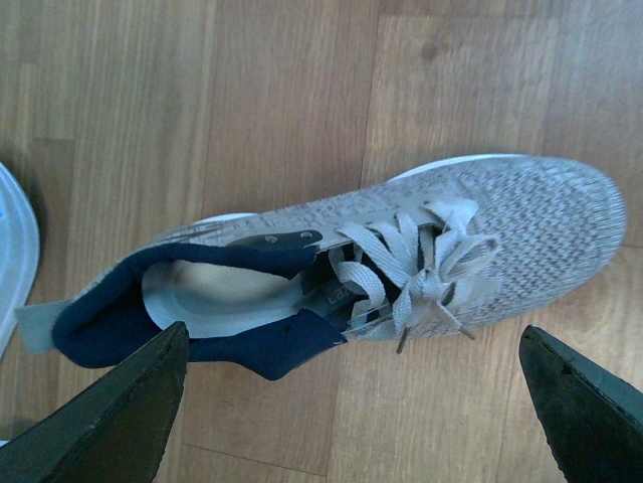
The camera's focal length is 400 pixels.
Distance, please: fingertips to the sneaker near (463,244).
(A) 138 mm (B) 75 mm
B
